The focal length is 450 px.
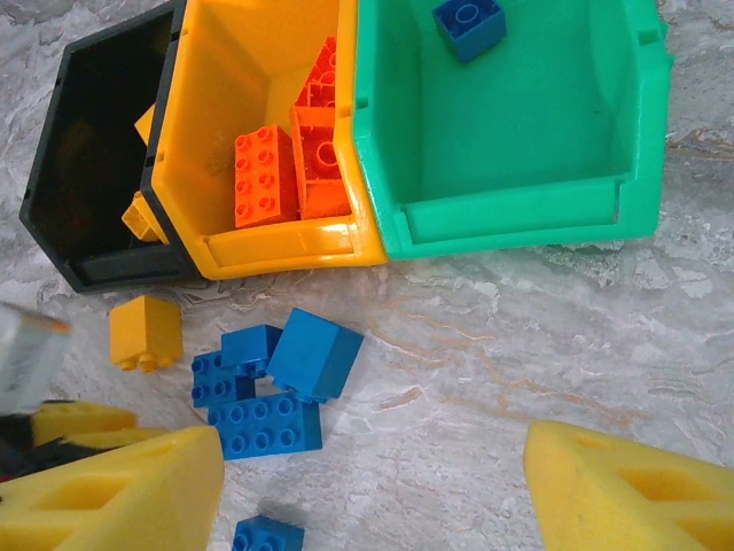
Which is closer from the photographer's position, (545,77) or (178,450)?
(178,450)

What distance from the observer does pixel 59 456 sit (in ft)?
0.648

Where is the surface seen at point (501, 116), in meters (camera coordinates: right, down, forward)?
(0.077, -0.092, 0.258)

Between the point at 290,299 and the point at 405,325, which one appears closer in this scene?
the point at 405,325

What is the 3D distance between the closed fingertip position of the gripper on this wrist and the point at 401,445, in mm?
149

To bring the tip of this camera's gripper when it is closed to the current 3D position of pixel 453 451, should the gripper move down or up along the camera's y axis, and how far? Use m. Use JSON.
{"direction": "down", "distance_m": 0.052}

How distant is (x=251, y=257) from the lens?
0.844ft

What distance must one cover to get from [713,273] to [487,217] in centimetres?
10.3

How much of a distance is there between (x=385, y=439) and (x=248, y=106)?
0.240 meters

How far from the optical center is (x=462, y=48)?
262 mm

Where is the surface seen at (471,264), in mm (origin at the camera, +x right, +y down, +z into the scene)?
(56, -6, 244)

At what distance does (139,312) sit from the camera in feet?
0.951

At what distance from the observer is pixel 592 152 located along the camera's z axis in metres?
0.231

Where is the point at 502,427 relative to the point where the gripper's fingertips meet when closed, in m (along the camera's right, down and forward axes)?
(0.064, 0.038, 0.122)

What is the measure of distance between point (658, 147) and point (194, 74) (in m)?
0.249

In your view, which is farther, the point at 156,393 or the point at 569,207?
the point at 156,393

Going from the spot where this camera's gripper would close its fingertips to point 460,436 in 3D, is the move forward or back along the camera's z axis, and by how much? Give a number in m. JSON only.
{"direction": "forward", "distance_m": 0.128}

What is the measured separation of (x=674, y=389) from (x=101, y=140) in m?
0.401

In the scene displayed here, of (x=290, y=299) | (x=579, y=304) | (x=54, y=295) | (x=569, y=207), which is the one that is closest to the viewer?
(x=569, y=207)

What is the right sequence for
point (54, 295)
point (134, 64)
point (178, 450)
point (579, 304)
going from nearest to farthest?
1. point (178, 450)
2. point (579, 304)
3. point (134, 64)
4. point (54, 295)

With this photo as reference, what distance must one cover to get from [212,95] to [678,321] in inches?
11.21

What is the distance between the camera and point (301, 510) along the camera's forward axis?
9.59 inches

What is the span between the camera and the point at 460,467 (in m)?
0.218

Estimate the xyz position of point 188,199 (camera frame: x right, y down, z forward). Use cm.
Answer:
(-10.3, -4.4, 25.7)

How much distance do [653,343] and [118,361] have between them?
30.2 centimetres

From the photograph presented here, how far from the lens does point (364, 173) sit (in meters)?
0.206

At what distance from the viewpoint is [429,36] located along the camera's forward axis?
29.3cm
